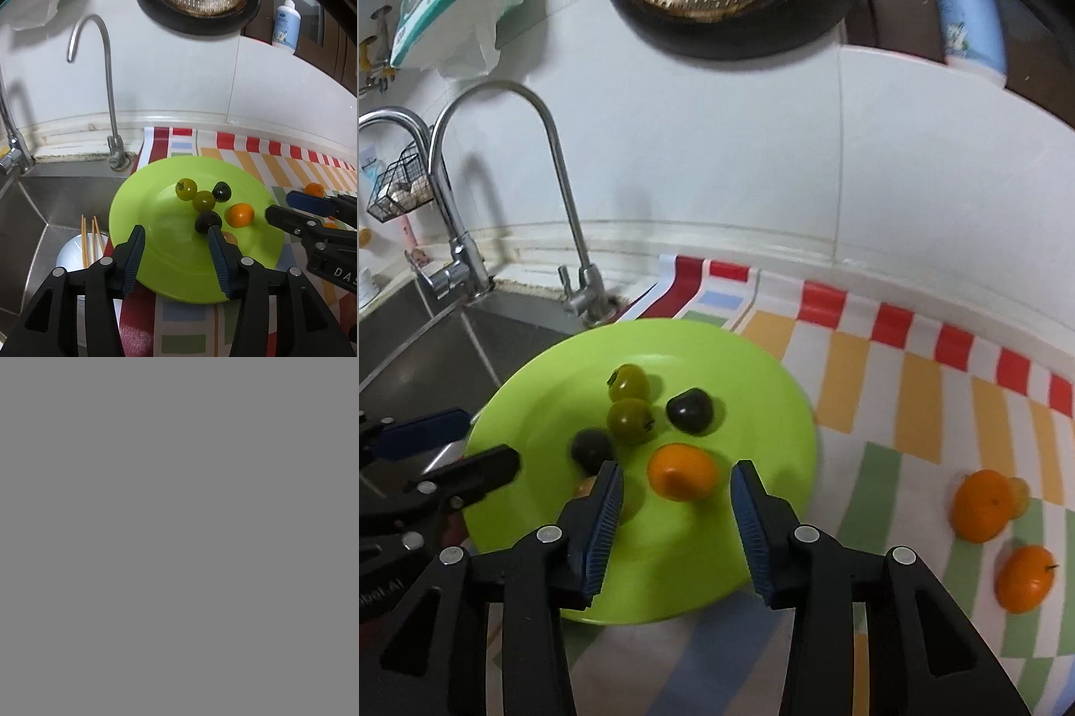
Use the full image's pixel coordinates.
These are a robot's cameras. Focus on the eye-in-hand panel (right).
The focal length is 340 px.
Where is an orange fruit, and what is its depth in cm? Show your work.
Position in the image: (681, 471)
Edges: (647, 466), (720, 480)
Span in the image = √((720 - 647)² + (480 - 466)²) = 74 px
Physical span ≈ 3.7 cm
Depth = focal length × physical span / span in the image = 340 × 3.7 / 74 = 17.0 cm
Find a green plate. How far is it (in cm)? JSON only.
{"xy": [759, 385], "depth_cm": 21.3}
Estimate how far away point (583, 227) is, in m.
0.405
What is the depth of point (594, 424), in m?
0.219
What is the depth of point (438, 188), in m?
0.335
